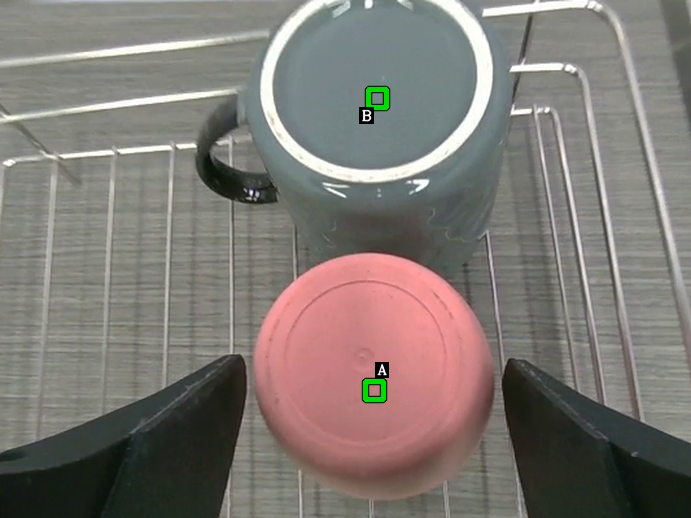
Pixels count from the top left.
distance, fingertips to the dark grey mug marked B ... 3.2 inches
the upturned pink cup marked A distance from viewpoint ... 4.4 inches
